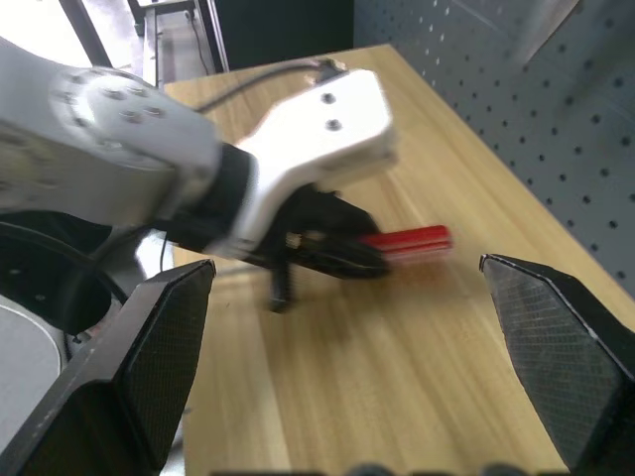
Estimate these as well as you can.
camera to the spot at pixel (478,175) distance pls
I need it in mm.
330 mm

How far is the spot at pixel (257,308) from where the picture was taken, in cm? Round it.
26 cm

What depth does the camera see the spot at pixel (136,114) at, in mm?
157 mm

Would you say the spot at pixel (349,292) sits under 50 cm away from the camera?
yes

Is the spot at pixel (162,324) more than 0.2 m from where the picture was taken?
no

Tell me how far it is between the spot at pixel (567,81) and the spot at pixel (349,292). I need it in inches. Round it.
8 in

